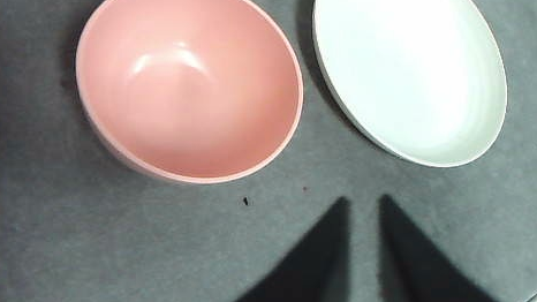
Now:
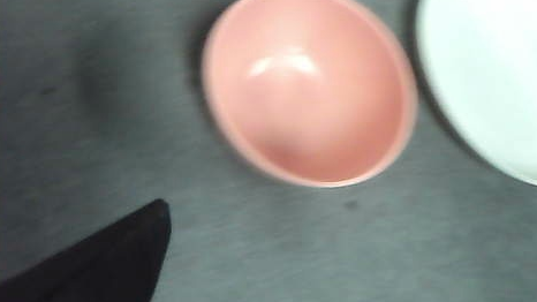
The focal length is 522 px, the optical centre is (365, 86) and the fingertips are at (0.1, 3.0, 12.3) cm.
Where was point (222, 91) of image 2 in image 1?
[98, 91]
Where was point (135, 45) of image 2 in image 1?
[0, 45]
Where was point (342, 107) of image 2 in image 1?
[234, 102]
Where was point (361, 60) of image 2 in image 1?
[253, 53]
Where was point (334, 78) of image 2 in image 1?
[224, 73]
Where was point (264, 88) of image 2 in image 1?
[147, 85]
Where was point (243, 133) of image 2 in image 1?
[121, 135]
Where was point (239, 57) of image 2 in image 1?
[116, 53]
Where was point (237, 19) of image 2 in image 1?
[115, 12]
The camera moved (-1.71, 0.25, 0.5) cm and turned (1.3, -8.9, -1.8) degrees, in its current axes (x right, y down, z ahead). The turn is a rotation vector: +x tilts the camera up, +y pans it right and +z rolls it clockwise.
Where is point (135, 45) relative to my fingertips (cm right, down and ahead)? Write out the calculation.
In image 1: (0, 45)
Lens distortion: small
Without the rotation = (0, 45) rotated by (-1.3, 8.9, 1.8) degrees = (111, 51)
Parallax in x = 111 - 135 = -24 px
Pixels from centre = 111 - 365 = -254 px
Depth = (focal length · move right - pixels from centre · move ahead) / parallax = (522 · (-1.71) - (-254) · 0.5) / (-24) = (-892.62 - (-127)) / (-24) = -765.62 / (-24) = 31.9 cm
Right of the camera = (x - centre x) · depth / focal length = (135 - 365) · 31.9 / 522 = -14.1 cm
Down from the camera = (y - centre y) · depth / focal length = (45 - 86) · 31.9 / 522 = -2.5 cm
From the fingertips = (right, down, depth) - fingertips = (-14.1, -2.5, 31.9) - (0.1, 3.0, 12.3) = (-14.2, -5.5, 19.6) cm
Would closing now pinch that exact spot? no
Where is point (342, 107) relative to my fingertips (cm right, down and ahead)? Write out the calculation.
In image 1: (234, 102)
Lens distortion: small
Without the rotation = (234, 102) rotated by (-1.3, 8.9, 1.8) degrees = (317, 111)
Parallax in x = 317 - 342 = -25 px
Pixels from centre = 317 - 365 = -48 px
Depth = (focal length · move right - pixels from centre · move ahead) / parallax = (522 · (-1.71) - (-48) · 0.5) / (-25) = (-892.62 - (-24)) / (-25) = -868.62 / (-25) = 34.7 cm
Right of the camera = (x - centre x) · depth / focal length = (342 - 365) · 34.7 / 522 = -1.5 cm
Down from the camera = (y - centre y) · depth / focal length = (107 - 86) · 34.7 / 522 = 1.4 cm
From the fingertips = (right, down, depth) - fingertips = (-1.5, 1.4, 34.7) - (0.1, 3.0, 12.3) = (-1.6, -1.6, 22.4) cm
Would closing now pinch that exact spot? no
